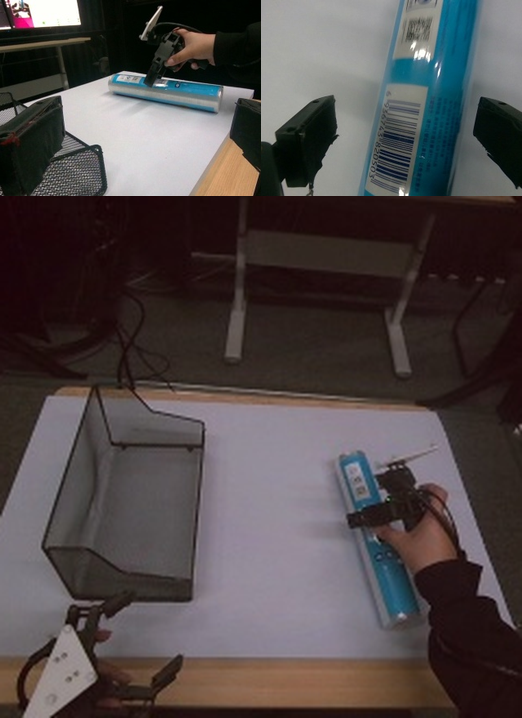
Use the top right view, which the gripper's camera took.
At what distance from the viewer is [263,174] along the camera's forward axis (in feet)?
0.16

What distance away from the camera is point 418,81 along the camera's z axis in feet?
0.31

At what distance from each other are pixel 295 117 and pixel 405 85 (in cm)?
5.6

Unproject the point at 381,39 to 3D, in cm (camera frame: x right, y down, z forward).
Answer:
(-0.9, -5.4, 16.4)

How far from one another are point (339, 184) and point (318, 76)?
99 mm

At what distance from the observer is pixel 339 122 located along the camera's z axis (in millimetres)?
157

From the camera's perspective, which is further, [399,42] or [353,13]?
[353,13]

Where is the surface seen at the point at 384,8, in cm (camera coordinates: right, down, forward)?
(-0.7, -8.5, 16.7)

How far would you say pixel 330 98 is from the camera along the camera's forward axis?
91mm

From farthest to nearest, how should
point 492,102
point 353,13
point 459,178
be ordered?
point 353,13
point 459,178
point 492,102

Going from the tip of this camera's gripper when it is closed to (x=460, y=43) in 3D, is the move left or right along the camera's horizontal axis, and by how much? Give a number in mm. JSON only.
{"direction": "right", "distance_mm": 31}

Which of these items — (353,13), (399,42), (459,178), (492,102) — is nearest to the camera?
(492,102)

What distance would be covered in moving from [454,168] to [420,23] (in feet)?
0.28

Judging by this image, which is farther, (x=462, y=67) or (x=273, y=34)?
(x=273, y=34)

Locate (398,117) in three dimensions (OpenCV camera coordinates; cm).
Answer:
(0.4, 1.1, 9.6)

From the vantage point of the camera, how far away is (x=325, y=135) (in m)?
0.08

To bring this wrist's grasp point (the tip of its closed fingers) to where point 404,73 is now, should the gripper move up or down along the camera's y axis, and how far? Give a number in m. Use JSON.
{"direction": "up", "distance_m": 0.020}

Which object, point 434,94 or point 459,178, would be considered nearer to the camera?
point 434,94

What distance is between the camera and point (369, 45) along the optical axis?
0.537ft

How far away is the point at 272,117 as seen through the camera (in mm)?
163

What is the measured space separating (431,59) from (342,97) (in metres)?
0.09

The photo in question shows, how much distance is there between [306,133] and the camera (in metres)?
0.07

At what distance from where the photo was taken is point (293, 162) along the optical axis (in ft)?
0.21

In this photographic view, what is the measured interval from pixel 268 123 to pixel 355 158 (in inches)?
3.52

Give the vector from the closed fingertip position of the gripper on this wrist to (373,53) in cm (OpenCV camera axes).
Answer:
(-2.3, -4.7, 5.0)

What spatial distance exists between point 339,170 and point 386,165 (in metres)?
0.08

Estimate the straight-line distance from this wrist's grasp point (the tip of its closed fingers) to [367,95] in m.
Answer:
0.05
